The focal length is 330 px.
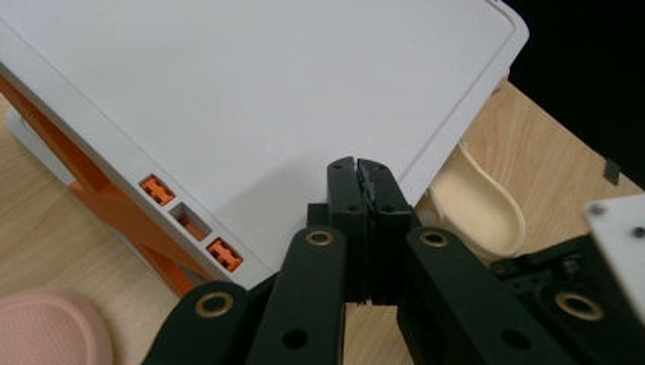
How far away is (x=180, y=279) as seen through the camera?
195mm

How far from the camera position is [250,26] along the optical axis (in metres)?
0.14

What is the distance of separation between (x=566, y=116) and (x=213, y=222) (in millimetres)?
590

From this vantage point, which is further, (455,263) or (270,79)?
(270,79)

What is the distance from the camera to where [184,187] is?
3.94 inches

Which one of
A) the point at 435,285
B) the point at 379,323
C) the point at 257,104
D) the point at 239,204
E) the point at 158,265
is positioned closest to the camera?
the point at 435,285

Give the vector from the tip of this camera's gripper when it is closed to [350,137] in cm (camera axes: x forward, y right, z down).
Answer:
(1.9, 0.1, -2.0)

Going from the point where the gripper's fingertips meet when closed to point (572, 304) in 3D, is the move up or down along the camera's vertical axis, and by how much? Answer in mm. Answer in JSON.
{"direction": "down", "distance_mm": 19}

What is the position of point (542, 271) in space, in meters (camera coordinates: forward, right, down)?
(0.188, 0.126, 0.051)

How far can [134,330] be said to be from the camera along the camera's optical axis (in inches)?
8.58

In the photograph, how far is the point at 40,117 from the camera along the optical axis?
0.407ft

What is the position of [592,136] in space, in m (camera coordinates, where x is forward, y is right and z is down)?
(0.495, 0.408, -0.070)

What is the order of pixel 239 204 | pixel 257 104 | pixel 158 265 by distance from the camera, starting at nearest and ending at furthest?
pixel 239 204
pixel 257 104
pixel 158 265

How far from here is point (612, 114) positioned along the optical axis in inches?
18.54

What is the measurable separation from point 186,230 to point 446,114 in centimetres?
12.2

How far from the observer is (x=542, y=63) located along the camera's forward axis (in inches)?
19.38

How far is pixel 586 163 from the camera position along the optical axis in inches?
18.12

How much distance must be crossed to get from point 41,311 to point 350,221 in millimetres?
234

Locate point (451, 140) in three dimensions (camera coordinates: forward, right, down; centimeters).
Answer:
(14.3, 5.6, -1.8)

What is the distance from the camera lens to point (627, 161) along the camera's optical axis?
48.4cm

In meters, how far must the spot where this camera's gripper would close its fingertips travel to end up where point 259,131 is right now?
0.04

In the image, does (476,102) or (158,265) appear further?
(158,265)

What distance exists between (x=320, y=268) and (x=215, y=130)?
7.1 cm

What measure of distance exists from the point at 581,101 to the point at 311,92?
1.737 ft

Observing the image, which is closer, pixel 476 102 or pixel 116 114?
pixel 116 114

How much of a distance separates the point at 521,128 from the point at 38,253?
0.54 m

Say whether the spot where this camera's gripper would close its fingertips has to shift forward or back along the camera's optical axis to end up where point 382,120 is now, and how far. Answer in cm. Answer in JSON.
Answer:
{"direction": "forward", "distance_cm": 2.8}
